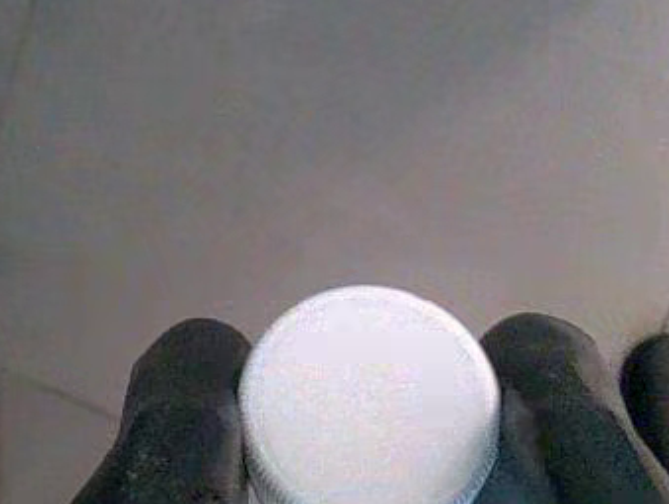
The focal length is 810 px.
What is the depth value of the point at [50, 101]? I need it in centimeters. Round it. Roughly 71 cm from the viewpoint.
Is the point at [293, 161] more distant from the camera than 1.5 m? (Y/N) N.
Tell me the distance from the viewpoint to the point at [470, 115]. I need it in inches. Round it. Approximately 25 in.
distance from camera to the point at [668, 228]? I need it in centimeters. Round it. The camera is 61 cm from the point at [668, 228].
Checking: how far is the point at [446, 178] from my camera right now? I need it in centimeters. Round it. I'd say 64 cm.
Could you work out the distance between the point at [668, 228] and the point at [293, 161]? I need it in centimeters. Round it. I get 30 cm.
